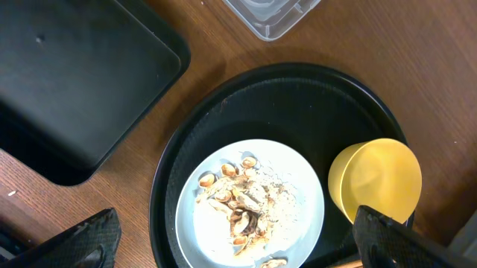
Am I to the right of the black tray at (297,104), meaning I should slide left?

no

Specify the displacement of the fingertips to the white plate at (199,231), resolved along the gripper's left-right, up-down and forward-back axes. (Unit: m) Leave out the unit. Count left and up and forward as positive.

+0.048, -0.165, +0.142

What forward distance along the approach axis separates the fingertips from the black tray at (297,104) in m? Leave out the unit.

0.232

